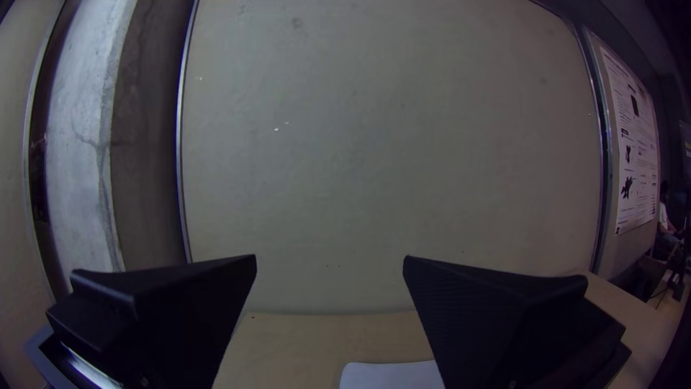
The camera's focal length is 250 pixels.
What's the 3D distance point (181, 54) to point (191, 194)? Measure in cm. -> 41.2 centimetres
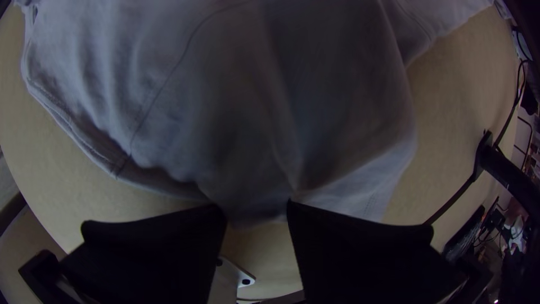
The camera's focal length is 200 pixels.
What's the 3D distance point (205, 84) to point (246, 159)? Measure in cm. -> 4.1 centimetres
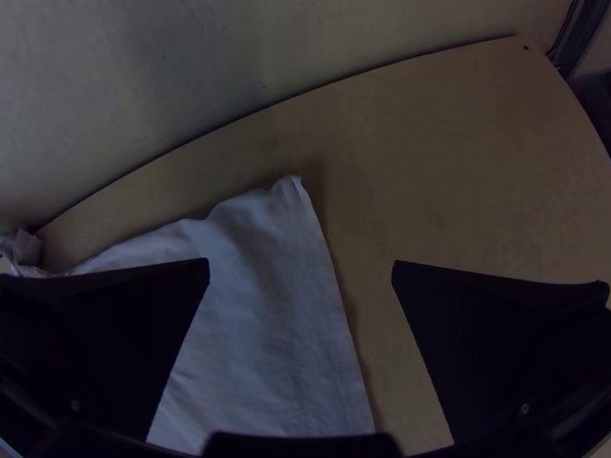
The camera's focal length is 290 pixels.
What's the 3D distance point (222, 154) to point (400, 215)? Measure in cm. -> 16.2 centimetres
